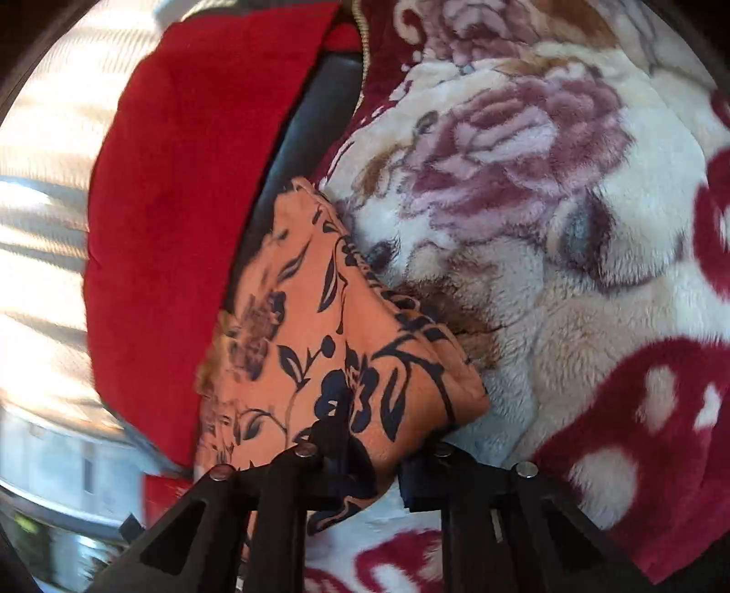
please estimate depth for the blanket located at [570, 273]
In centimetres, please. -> 7.9 centimetres.
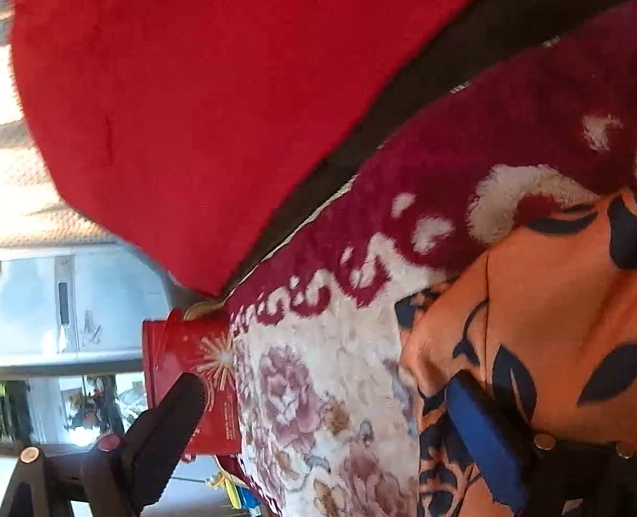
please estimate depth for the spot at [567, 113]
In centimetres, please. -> 9.4 centimetres.
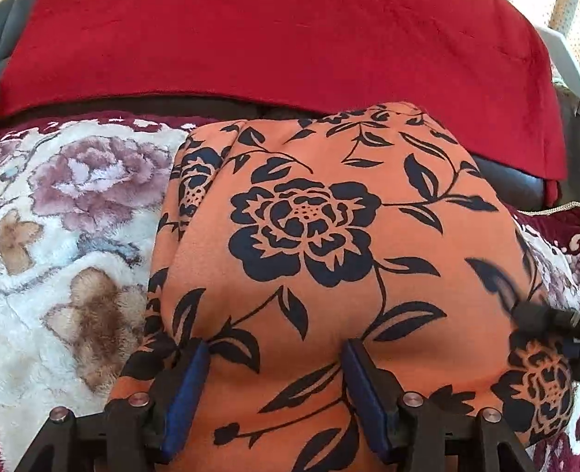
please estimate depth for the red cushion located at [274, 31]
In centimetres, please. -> 32.8 centimetres.
